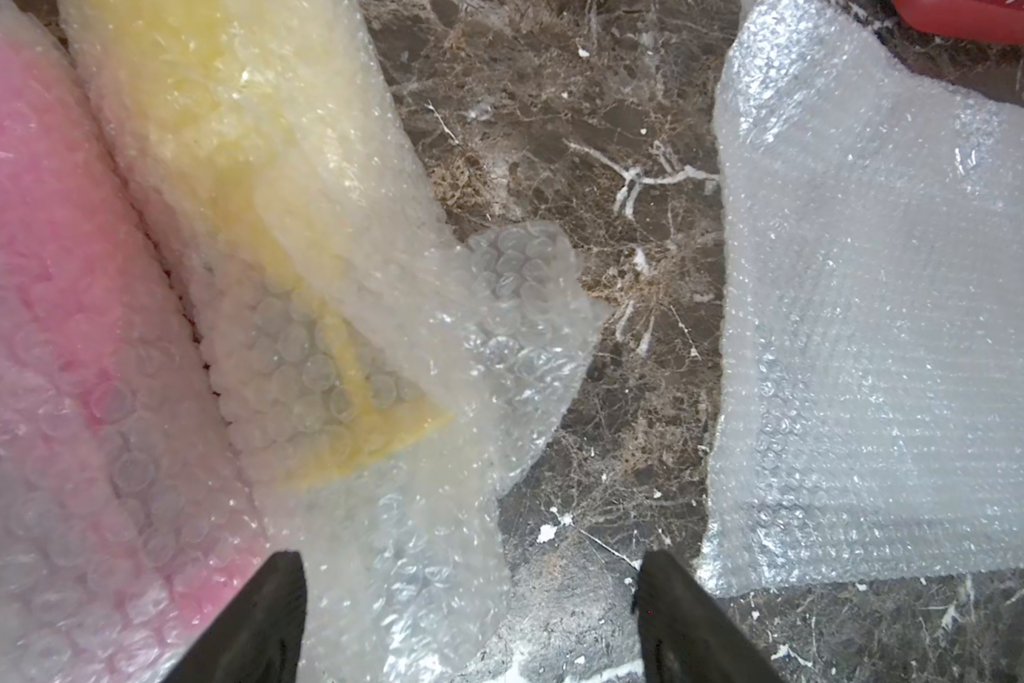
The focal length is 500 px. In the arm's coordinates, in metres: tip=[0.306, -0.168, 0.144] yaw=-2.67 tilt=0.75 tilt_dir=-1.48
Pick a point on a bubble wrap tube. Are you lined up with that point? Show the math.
Bubble wrap tube: at (9, 492)
Spot straight below the gripper: (370, 485)
Error right in the image ~ -0.095 m
Error up in the image ~ 0.014 m
Image right, in the arm's axes = (cos(yaw), sin(yaw)) = (cos(-2.67), sin(-2.67)) = (-0.891, -0.454)
Image up, in the arm's axes = (-sin(yaw), cos(yaw)) = (0.454, -0.891)
Move = error right * image right + error up * image up = -0.095 * (-0.891, -0.454) + 0.014 * (0.454, -0.891) = (0.091, 0.031) m
New position = tip + move = (0.306, -0.168) + (0.091, 0.031) = (0.397, -0.137) m
Distance to move = sqrt(0.091**2 + 0.031**2) = 0.096 m
Lined up (within 0.02 m)? 0.096 >= 0.02, so no
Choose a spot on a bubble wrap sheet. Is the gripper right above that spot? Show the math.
Bubble wrap sheet: at (942, 427)
Spot straight below the gripper: (370, 485)
Error right in the image ~ 0.379 m
Error up in the image ~ 0.019 m
Image right, in the arm's axes = (cos(yaw), sin(yaw)) = (cos(-2.67), sin(-2.67)) = (-0.891, -0.454)
Image up, in the arm's axes = (-sin(yaw), cos(yaw)) = (0.454, -0.891)
Move = error right * image right + error up * image up = 0.379 * (-0.891, -0.454) + 0.019 * (0.454, -0.891) = (-0.329, -0.189) m
New position = tip + move = (0.306, -0.168) + (-0.329, -0.189) = (-0.023, -0.357) m
Distance to move = sqrt((-0.329)**2 + (-0.189)**2) = 0.379 m
Lined up (within 0.02 m)? 0.379 >= 0.02, so no
